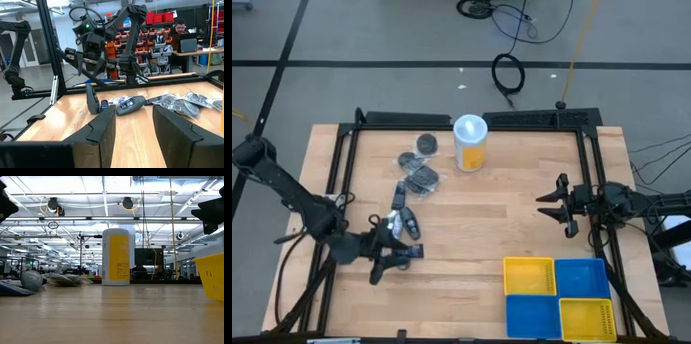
[request] How far is the bottles located at (x=130, y=105) from the end of the gripper fingers? Round it.
[reply] 41 centimeters
